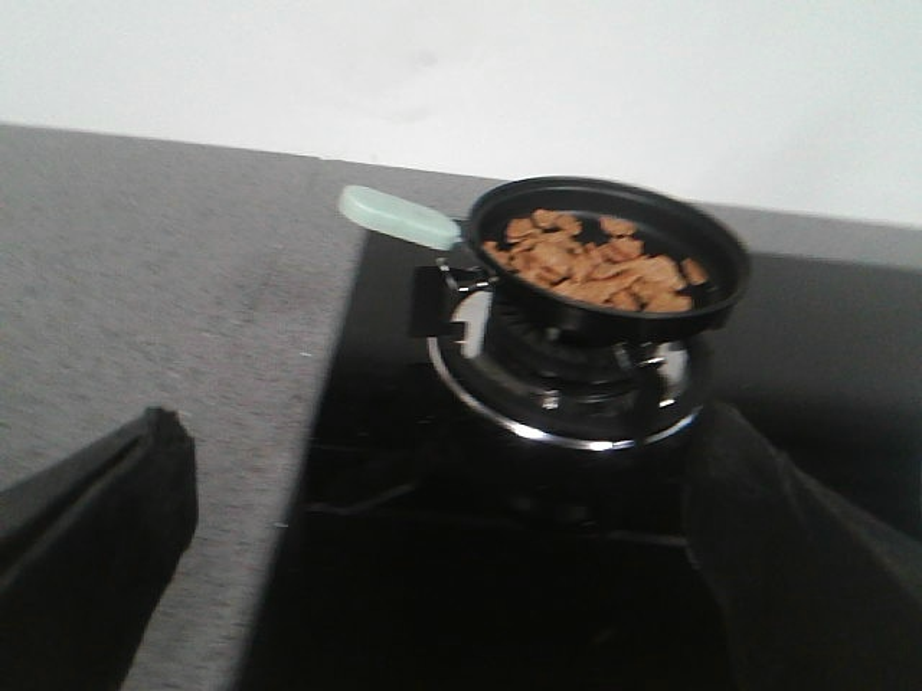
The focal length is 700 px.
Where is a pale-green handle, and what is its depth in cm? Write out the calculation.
Location: (399, 216)
Opposite edges: (339, 199), (460, 237)
Apparent size = √((460 − 339)² + (237 − 199)²) = 127 px
True size ≈ 6.4 cm
Distance = focal length × true size ÷ apparent size = 700 × 6.4 ÷ 127 = 35.3 cm
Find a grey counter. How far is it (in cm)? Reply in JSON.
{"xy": [146, 331], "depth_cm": 43.2}
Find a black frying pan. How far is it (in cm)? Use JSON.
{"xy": [612, 259], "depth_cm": 42.1}
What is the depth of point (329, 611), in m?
0.296
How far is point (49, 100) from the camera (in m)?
0.642
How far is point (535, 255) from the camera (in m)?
0.414
